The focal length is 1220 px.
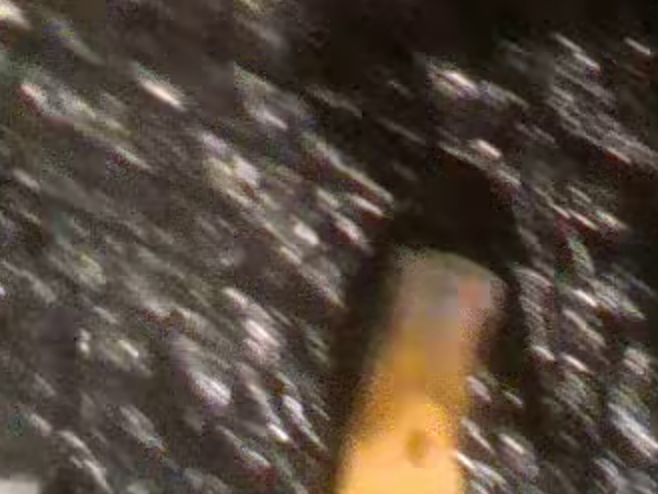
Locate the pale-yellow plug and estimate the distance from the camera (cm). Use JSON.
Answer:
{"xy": [435, 311], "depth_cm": 13.8}

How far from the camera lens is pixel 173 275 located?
0.478ft

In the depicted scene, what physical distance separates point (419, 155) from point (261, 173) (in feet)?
0.060

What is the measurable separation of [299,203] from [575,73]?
0.035m

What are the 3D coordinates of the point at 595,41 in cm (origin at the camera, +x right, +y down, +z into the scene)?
(2.9, -2.3, 13.3)

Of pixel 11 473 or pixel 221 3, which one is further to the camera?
pixel 11 473

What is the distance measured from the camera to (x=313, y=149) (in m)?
0.138

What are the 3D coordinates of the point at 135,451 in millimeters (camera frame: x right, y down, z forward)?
(-24, 26, 157)

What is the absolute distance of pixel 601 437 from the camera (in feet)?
0.511

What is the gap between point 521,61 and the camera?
0.134 metres

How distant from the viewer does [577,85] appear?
0.135 m

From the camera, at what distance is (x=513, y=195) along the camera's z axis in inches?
5.55

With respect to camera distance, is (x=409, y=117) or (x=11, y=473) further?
(x=11, y=473)

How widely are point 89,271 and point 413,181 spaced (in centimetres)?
4.0

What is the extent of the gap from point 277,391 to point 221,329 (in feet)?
0.036

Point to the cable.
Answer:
(399, 483)

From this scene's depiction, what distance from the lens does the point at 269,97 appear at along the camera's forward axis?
13.6 cm

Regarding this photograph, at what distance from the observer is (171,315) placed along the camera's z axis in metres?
0.148
